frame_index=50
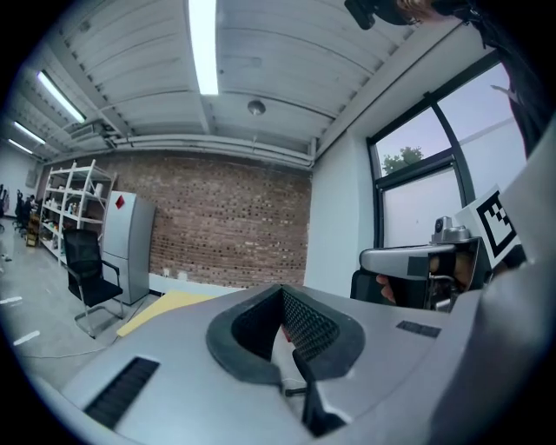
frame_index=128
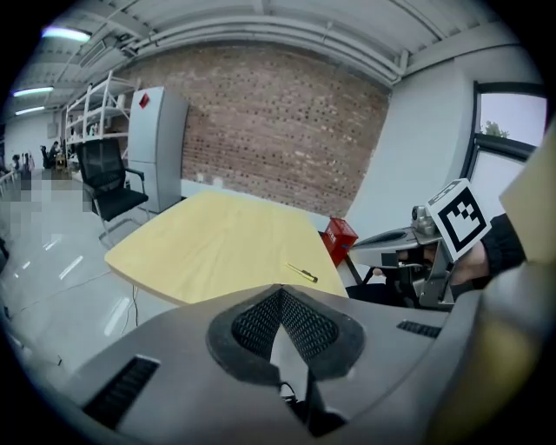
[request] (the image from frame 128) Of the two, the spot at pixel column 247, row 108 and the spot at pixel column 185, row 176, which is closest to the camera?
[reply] the spot at pixel column 247, row 108
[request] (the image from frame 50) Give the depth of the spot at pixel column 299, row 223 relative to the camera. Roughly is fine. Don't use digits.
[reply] two hundred twenty-two centimetres
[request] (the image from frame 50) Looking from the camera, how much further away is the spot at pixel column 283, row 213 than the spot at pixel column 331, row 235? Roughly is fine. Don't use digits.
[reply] fifty-four centimetres
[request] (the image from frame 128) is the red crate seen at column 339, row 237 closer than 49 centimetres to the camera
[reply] nope
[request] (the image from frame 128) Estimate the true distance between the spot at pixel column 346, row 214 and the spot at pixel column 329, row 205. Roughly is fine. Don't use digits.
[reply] thirty-three centimetres
